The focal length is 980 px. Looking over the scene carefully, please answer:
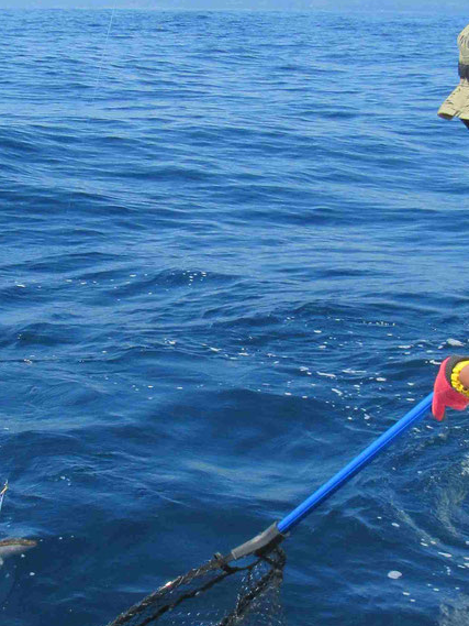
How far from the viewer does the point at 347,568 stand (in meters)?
4.94

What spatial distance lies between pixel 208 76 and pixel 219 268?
65.8ft

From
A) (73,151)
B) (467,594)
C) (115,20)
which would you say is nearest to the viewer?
(467,594)

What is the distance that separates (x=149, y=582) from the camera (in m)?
4.89

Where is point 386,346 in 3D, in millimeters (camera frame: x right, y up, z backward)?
(1143, -243, -7442)

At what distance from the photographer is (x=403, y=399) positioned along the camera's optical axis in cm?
658

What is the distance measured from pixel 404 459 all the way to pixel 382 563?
1.04 m

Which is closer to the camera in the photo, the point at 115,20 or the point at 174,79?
the point at 174,79

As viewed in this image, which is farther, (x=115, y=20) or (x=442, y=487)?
(x=115, y=20)

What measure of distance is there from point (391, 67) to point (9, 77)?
14.2 metres

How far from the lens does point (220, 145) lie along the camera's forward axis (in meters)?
16.6

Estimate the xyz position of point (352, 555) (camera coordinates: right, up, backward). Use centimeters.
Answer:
(59, -120, -504)

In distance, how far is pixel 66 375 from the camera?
7.03 meters

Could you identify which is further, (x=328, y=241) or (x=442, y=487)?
(x=328, y=241)

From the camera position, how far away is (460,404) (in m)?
3.10

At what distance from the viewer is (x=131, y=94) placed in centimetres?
2342

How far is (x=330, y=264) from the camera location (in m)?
9.55

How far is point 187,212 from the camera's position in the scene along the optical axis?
11.9 meters

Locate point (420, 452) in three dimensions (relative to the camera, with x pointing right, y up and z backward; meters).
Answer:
(1.10, -0.82, -5.92)

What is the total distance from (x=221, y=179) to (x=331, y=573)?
9377 millimetres

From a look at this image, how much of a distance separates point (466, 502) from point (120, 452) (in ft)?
6.76

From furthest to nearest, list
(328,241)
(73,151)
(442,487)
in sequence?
1. (73,151)
2. (328,241)
3. (442,487)

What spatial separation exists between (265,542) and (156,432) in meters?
2.63
